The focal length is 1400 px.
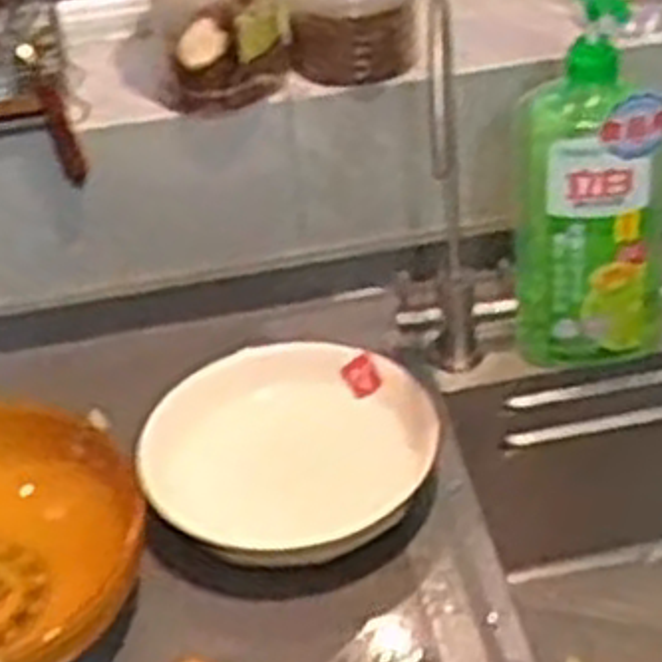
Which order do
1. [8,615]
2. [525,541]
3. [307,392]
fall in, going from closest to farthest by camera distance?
1. [8,615]
2. [307,392]
3. [525,541]

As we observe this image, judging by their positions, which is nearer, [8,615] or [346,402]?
[8,615]

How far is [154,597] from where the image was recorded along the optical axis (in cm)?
88.2

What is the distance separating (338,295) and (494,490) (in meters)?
0.20

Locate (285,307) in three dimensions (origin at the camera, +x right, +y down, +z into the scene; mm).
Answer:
(-37, -20, 1136)

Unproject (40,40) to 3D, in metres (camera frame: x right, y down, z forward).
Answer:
(-0.206, -0.206, 0.994)

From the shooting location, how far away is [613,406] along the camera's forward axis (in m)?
1.07

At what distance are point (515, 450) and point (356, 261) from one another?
19.6 centimetres

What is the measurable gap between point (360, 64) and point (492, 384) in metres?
0.26

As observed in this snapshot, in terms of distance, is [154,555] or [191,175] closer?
[154,555]

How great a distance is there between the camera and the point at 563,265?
1000 millimetres

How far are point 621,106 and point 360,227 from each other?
0.882 ft

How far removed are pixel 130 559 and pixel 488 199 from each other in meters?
0.40

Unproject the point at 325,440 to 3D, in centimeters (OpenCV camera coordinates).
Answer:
(-0.4, 7.4, 96.3)

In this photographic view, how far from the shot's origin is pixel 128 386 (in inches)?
44.87

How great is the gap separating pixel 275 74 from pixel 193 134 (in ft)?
0.25

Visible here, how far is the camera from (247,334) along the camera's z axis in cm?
114.6

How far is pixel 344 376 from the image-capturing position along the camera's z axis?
3.325 ft

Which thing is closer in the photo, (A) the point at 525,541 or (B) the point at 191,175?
(B) the point at 191,175

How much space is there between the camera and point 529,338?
106.4cm

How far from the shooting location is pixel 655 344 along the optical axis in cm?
105.3

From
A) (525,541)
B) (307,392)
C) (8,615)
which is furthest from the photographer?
(525,541)

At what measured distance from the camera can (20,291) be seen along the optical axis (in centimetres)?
108.9
